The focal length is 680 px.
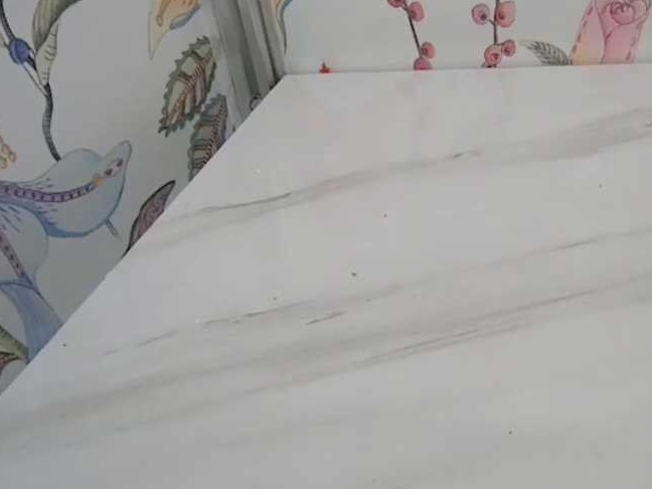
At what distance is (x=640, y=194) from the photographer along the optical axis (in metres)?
0.32

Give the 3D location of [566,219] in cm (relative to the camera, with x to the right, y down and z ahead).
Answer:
(11.6, -1.1, 31.3)

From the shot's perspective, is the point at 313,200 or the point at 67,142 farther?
the point at 67,142

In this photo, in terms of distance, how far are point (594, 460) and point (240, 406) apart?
0.13 m

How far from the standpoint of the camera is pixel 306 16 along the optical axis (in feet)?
1.82

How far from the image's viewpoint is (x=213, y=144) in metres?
0.55

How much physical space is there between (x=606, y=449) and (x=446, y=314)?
86mm

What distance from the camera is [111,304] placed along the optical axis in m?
0.33

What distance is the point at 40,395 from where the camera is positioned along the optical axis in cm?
28.9

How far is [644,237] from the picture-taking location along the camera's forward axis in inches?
11.41

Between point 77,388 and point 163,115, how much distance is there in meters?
0.25

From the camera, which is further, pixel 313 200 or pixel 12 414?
pixel 313 200

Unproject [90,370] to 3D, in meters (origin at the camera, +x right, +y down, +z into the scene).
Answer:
(-0.095, 0.049, 0.295)

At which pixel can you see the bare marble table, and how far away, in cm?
[397,411], 24.1 cm

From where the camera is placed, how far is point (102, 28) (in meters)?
0.43

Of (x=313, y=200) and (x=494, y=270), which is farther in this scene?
(x=313, y=200)

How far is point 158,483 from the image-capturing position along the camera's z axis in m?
0.24
